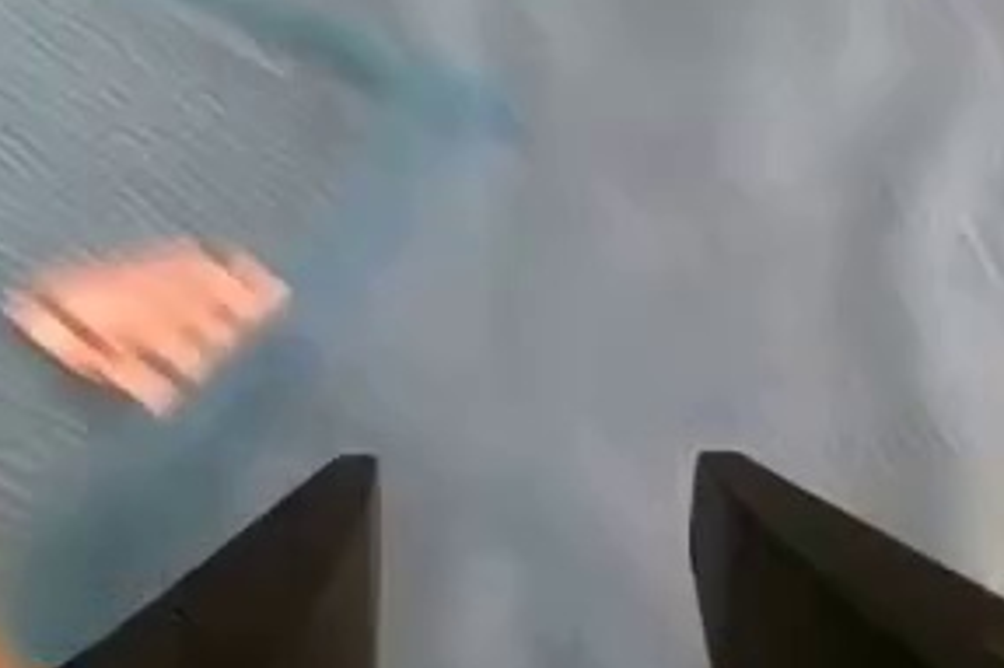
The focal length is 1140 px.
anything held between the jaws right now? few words Nothing visibly held
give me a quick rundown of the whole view Blurry close-up of a grey-blue surface that looks like fabric, with a ribbed-looking area at upper left. A pinkish-orange patch with dark stripes sits on the left side. Two dark gripper fingers come in from the bottom corners with a gap between them.
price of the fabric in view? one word Unknown
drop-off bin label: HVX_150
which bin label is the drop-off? The drop-off bin label is HVX_150.
